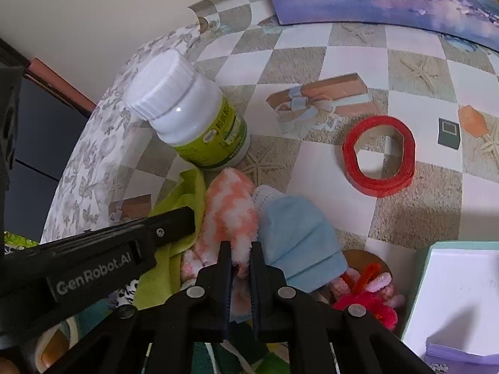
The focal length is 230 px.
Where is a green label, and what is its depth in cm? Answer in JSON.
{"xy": [219, 144], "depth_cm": 16.6}
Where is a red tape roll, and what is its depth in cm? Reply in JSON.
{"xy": [370, 127], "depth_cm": 13.5}
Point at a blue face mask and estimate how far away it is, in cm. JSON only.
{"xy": [300, 243], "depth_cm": 12.4}
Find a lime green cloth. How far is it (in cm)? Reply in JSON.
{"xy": [157, 283], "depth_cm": 11.1}
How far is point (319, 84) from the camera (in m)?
0.186
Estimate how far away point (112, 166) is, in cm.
31.2
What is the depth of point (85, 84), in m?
0.958
